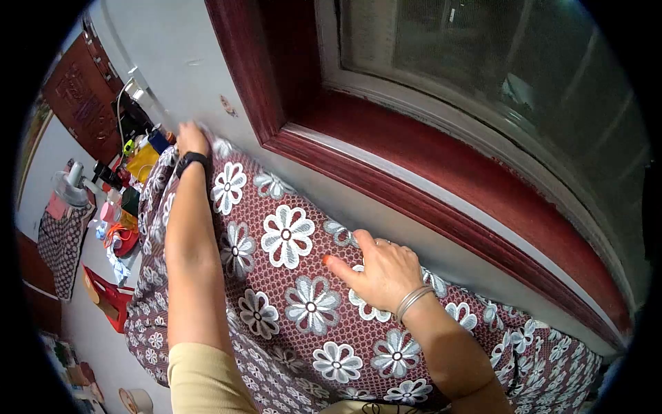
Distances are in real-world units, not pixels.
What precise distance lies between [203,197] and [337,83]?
25.9 centimetres

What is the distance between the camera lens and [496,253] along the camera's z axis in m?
0.185

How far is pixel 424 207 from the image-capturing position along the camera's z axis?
0.199 m

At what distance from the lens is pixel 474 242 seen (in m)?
0.196

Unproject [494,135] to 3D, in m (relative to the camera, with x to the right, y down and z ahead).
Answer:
(0.170, -0.085, 0.170)

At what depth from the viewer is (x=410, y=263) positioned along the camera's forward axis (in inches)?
10.10

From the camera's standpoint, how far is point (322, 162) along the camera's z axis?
0.774 ft

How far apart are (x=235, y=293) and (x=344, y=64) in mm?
363

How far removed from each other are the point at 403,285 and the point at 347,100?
0.798 feet

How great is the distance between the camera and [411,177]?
191mm

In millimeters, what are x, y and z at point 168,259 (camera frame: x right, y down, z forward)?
(-204, 55, 191)

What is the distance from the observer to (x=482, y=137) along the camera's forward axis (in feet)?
0.603

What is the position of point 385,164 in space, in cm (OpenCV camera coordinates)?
(4.7, -4.7, 19.7)

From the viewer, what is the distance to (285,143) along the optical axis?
24.5 cm

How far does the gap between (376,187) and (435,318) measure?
17.0 cm

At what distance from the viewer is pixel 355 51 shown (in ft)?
0.634
